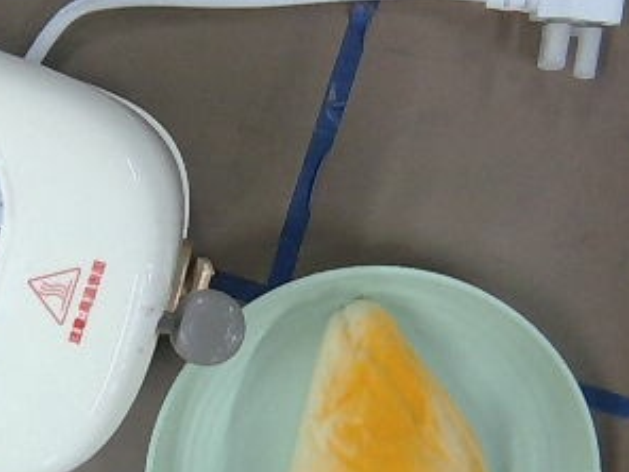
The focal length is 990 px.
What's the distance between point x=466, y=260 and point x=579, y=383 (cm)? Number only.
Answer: 7.7
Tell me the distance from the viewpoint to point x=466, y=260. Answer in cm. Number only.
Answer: 45.0
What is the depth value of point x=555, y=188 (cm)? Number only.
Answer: 45.3
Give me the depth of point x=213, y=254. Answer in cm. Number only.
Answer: 43.6
